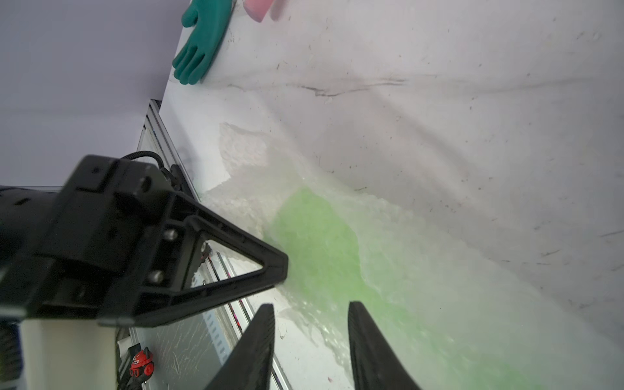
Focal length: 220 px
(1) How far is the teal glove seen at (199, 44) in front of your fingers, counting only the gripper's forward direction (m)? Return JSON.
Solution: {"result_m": 0.359}
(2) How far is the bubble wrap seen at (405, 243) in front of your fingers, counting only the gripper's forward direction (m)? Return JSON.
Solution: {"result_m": 0.087}
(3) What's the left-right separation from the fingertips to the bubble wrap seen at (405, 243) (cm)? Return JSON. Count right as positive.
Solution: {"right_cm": 8.1}
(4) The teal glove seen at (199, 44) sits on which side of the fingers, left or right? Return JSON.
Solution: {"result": "left"}
